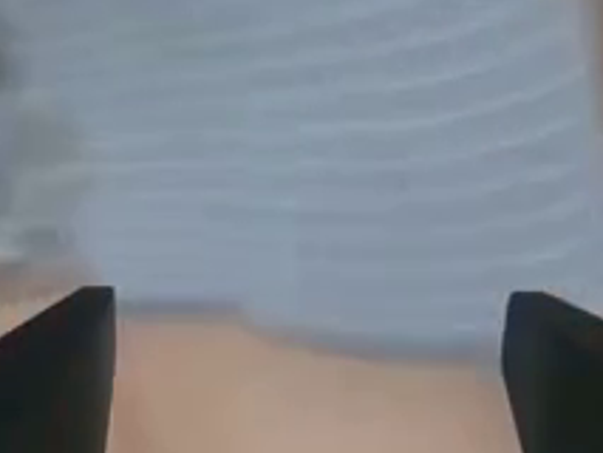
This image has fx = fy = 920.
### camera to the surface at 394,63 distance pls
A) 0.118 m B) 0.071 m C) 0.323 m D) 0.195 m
D

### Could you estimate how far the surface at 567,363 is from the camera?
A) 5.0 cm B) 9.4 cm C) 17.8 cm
B

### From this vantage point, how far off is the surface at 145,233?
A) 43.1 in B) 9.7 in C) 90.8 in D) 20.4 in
B

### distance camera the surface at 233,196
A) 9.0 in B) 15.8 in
A

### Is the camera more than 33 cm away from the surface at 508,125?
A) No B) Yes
A

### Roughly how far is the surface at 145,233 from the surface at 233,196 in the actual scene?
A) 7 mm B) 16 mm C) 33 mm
C

